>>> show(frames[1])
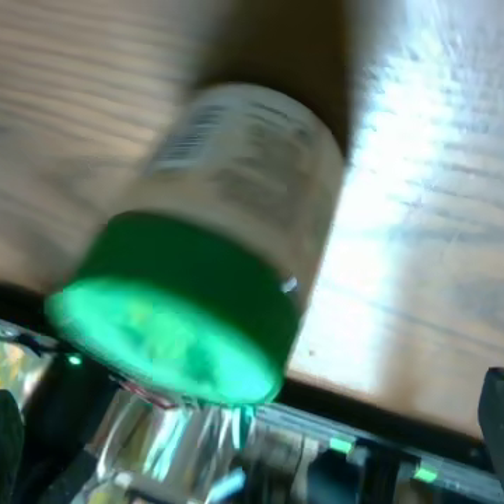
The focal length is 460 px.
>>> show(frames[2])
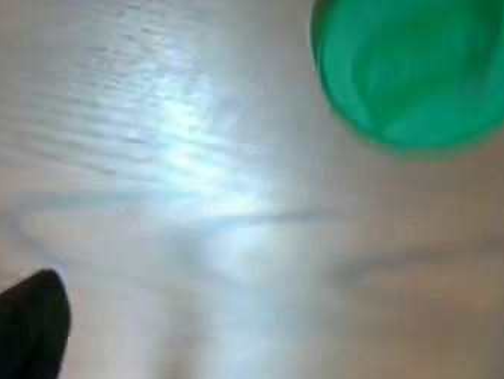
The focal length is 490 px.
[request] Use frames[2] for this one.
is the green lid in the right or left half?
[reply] right
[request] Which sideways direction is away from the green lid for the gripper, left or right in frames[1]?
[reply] right
